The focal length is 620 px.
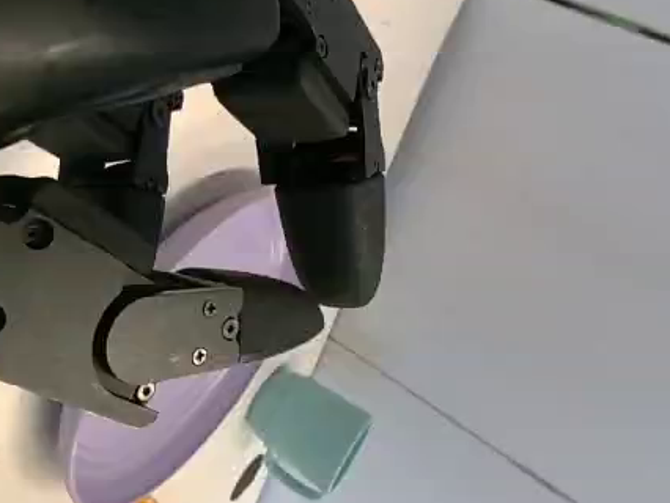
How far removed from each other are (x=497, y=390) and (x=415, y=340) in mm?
83

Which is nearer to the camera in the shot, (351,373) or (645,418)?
(645,418)

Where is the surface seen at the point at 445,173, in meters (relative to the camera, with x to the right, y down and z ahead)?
(0.096, -0.069, 0.545)

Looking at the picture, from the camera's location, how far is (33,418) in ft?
0.925

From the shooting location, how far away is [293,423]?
1.696 ft

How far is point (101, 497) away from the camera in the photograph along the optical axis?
32.4cm

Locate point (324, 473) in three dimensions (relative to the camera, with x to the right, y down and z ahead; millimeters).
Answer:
(-9, 174, 499)

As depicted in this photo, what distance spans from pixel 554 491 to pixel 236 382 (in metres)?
0.320

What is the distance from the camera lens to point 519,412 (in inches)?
22.14

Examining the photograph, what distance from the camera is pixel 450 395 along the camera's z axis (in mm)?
591

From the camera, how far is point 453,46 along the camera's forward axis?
1.696 feet

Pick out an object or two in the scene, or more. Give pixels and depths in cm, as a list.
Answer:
- plate (172, 412): 37.7 cm

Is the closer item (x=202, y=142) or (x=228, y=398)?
(x=202, y=142)

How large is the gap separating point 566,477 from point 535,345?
4.61 inches

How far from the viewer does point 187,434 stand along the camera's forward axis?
0.386 metres

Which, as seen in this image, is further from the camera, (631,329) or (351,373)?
(351,373)

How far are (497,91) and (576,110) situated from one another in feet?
0.204

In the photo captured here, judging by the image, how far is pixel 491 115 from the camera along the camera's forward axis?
51.6 centimetres
